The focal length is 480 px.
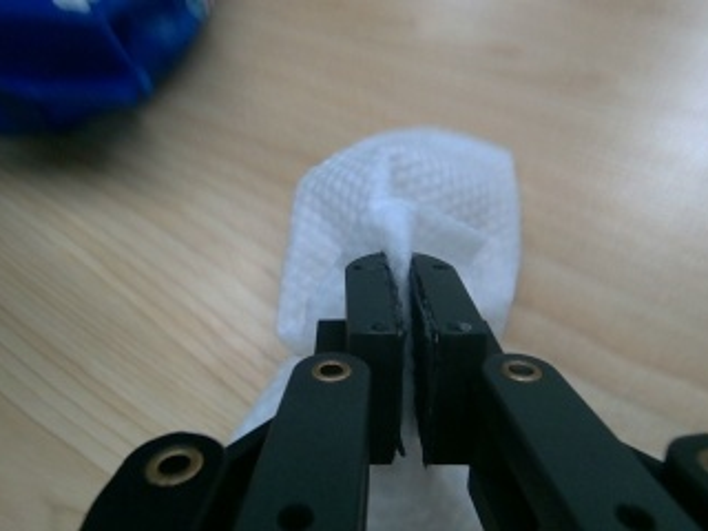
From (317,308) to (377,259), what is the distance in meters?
0.025

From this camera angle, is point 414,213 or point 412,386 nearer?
point 412,386

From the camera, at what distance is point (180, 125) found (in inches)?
7.58

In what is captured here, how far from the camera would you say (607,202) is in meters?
0.156

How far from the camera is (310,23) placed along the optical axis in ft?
0.749

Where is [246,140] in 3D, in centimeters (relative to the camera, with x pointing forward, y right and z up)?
(18.5, -4.1, 4.8)

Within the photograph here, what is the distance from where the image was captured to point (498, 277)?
0.426 ft

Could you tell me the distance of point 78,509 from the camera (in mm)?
115

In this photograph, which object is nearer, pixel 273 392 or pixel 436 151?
pixel 273 392

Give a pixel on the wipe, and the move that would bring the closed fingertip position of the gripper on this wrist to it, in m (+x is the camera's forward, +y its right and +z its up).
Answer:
(419, 189), offset (0.021, 0.009, 0.028)

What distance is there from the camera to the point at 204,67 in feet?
0.702

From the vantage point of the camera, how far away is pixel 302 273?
0.134 metres

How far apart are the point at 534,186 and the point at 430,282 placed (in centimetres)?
9.1

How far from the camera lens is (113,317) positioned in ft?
0.474

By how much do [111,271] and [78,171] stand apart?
53 mm

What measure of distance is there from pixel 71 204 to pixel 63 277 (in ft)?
0.106

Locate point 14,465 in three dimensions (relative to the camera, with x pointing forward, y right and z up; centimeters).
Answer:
(12.2, -8.6, -5.1)

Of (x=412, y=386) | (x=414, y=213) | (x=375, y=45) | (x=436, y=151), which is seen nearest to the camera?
(x=412, y=386)
